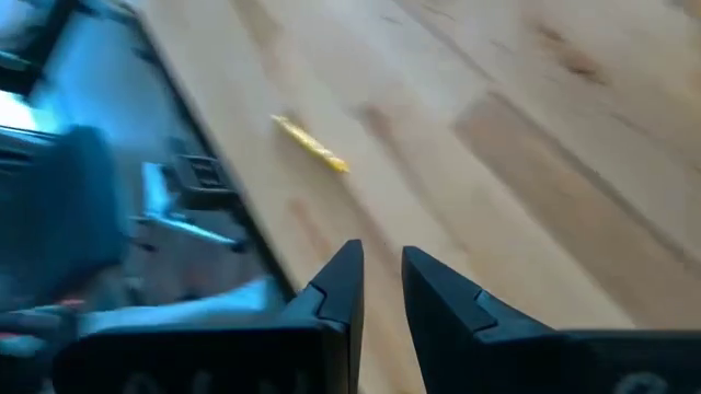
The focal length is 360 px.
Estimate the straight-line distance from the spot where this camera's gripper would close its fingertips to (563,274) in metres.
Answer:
0.160

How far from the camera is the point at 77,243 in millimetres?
1098

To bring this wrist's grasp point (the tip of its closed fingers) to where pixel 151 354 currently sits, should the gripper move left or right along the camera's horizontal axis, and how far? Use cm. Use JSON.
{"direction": "left", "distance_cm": 3.2}

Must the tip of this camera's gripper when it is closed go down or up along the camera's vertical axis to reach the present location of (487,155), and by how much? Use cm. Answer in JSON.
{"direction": "up", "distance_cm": 4.7}

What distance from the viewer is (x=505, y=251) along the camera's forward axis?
0.233 m

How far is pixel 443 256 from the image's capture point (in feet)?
0.827

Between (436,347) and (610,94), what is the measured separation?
0.692ft

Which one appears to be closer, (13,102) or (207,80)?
(207,80)

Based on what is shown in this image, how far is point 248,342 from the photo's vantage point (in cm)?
3.6

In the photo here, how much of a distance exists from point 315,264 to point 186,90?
0.261m

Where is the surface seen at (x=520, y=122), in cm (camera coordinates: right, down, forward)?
(10.8, -5.0, 23.3)

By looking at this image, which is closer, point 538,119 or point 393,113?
point 538,119

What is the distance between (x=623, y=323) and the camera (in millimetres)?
200

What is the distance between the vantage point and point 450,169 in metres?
0.253

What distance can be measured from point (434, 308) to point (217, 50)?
1.291 ft

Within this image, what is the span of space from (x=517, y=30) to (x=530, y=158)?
88mm

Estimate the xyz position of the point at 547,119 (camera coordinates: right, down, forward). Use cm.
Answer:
(12.1, -5.0, 22.5)

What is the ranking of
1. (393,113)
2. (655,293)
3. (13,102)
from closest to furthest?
(655,293) < (393,113) < (13,102)

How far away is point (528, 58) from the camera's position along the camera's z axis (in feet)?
0.762

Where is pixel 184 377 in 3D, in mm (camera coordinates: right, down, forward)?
(-18, 19, 37)

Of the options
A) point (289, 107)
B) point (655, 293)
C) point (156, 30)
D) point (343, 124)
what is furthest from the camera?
point (156, 30)

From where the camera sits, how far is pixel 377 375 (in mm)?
271

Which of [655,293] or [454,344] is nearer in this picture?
[454,344]

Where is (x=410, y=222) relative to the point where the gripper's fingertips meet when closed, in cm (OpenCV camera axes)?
(2.9, 0.0, 15.6)

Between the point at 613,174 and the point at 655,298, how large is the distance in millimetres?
72

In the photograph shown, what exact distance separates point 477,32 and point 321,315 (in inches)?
9.80

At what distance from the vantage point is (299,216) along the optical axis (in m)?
0.315
